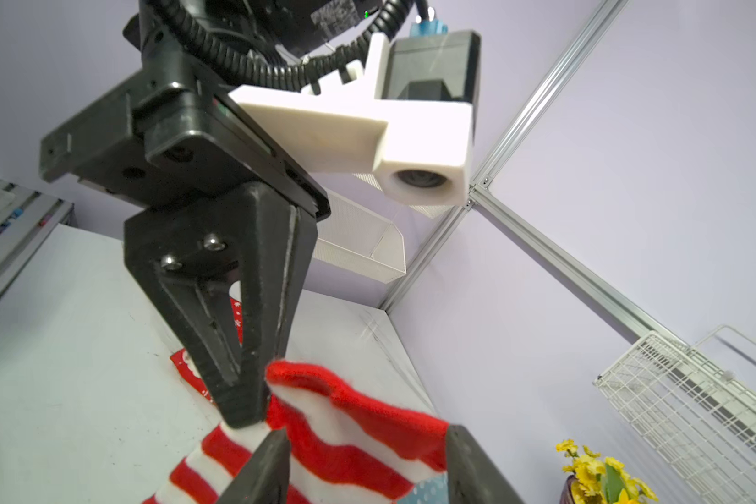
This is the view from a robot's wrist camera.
**Question:** in my own camera frame should I move up or down so I'm pointing straight at the fabric at pixel (343, 464)
**Answer:** down

